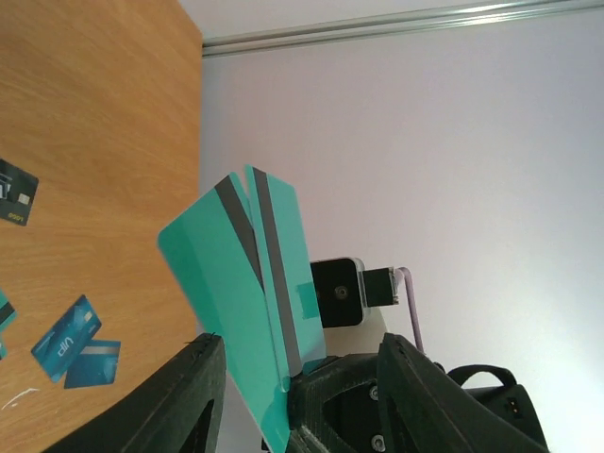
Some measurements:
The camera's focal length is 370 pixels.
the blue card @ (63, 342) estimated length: 8.0 centimeters.
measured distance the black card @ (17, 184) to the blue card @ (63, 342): 17.9 centimeters.
